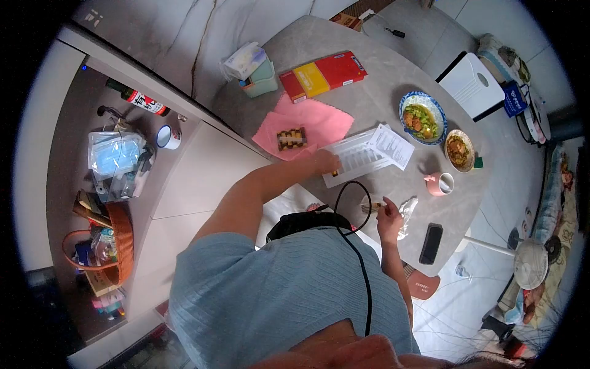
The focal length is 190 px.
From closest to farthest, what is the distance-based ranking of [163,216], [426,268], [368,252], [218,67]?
[368,252], [163,216], [218,67], [426,268]

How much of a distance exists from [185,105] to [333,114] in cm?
51.7

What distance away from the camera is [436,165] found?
2.128ft

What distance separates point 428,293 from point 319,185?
1365 mm

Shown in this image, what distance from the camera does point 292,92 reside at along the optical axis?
26.63 inches

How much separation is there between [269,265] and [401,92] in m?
0.84

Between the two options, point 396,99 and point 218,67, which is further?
point 396,99

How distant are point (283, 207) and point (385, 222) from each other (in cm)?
103.5

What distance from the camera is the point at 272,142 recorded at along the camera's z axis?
2.254 feet

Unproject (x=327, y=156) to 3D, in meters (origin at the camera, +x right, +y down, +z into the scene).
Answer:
(0.073, -0.099, 0.558)

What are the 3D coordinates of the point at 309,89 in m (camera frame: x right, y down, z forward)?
(0.028, -0.394, 0.671)

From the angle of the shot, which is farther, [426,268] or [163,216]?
[426,268]

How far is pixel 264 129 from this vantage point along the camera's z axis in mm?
689

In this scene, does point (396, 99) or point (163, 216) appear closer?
point (163, 216)

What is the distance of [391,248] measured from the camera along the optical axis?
436mm

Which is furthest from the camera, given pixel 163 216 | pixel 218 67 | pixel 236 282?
pixel 218 67

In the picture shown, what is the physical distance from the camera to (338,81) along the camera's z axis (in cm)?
67.2

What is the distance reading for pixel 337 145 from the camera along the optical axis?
2.213ft

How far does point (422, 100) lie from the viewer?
61.8 cm

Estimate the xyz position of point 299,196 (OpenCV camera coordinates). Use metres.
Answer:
(-0.023, 0.051, 1.466)

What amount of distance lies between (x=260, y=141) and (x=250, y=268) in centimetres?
55.7

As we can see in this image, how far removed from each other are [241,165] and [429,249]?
2.678 feet

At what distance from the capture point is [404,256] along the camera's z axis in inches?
25.52
